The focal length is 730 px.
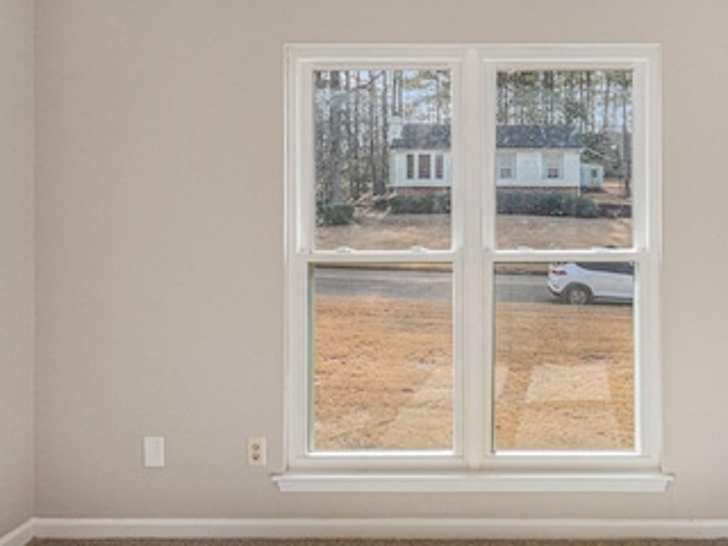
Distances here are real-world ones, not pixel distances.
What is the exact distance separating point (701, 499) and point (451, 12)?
92.9 inches

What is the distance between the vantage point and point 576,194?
314cm

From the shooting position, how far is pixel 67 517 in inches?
135

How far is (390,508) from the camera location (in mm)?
3240

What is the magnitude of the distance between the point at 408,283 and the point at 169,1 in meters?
1.60

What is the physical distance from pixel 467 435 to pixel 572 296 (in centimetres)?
76

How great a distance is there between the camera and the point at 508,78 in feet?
10.3

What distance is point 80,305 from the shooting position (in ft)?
11.0

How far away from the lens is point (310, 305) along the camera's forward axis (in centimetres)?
332

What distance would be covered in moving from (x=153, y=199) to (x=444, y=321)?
1370 millimetres

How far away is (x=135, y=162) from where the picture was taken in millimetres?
3271

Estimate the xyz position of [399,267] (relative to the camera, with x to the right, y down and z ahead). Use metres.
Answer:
(0.17, -0.03, 3.26)

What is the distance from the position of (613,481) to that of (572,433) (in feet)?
0.85

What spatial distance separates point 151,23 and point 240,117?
55 cm

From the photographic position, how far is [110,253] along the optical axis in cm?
332

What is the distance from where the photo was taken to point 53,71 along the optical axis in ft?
10.8

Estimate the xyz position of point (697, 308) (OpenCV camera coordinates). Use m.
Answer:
(1.44, 0.15, 2.99)

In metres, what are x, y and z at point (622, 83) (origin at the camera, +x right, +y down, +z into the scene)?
(1.15, -0.84, 3.05)
